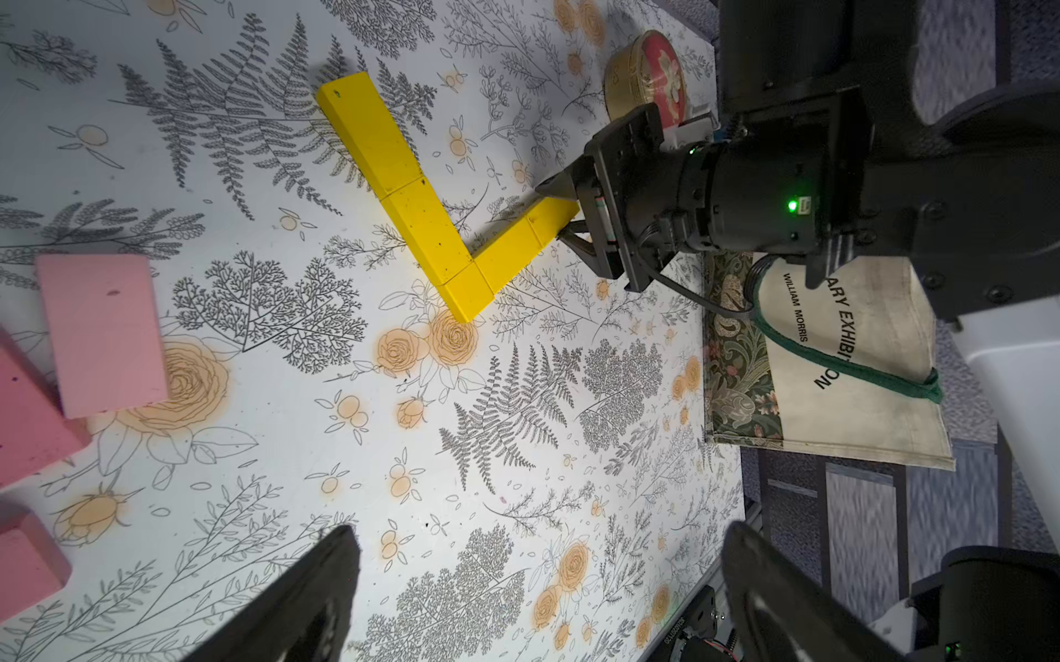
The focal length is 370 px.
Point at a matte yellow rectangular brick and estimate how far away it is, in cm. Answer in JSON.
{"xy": [351, 102], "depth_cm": 21.0}
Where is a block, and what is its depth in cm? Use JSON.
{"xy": [97, 291], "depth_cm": 14.8}
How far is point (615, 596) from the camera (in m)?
0.391
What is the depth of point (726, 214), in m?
0.189
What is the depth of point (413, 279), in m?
0.249
